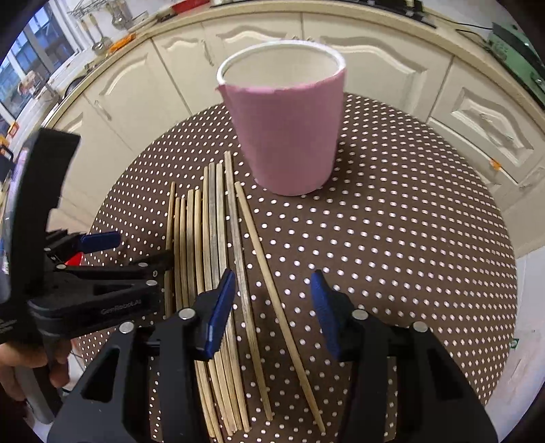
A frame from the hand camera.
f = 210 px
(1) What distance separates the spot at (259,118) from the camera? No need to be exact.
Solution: 11 centimeters
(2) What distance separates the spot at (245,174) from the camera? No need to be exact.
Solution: 20 centimeters
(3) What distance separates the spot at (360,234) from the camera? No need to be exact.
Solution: 16 centimeters
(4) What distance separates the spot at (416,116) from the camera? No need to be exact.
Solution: 43 centimeters
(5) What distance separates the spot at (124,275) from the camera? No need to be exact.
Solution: 12 centimeters
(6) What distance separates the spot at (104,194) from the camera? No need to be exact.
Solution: 85 centimeters
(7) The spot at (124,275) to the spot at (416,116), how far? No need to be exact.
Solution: 69 centimeters
